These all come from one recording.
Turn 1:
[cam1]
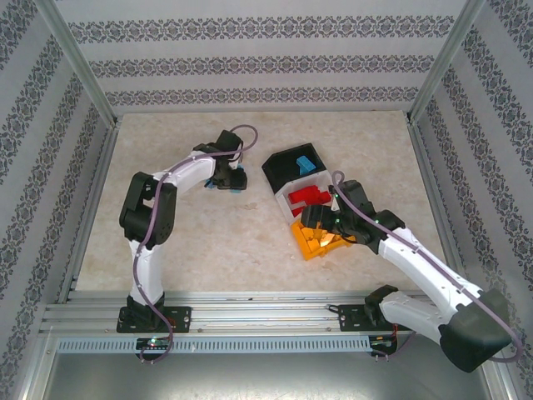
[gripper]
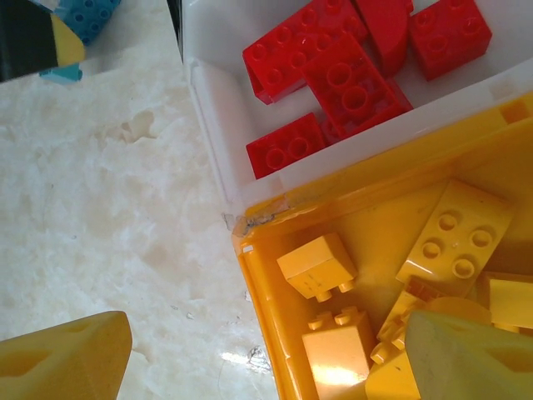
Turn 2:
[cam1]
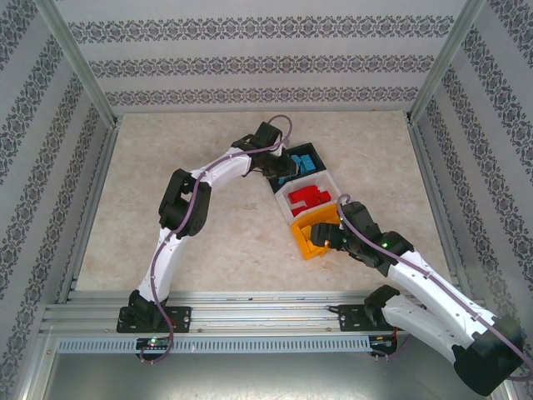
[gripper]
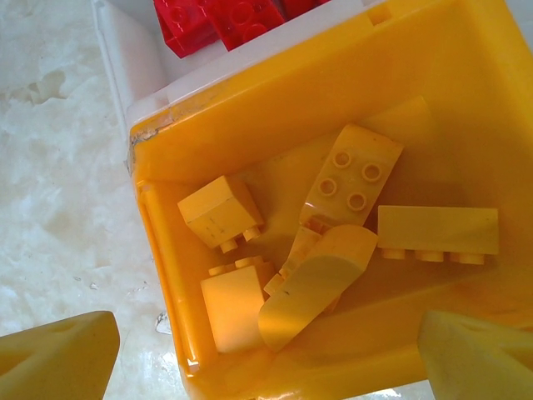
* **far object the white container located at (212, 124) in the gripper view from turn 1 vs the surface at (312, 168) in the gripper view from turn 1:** white container located at (212, 124) in the gripper view from turn 1
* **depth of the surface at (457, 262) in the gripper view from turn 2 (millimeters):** 164
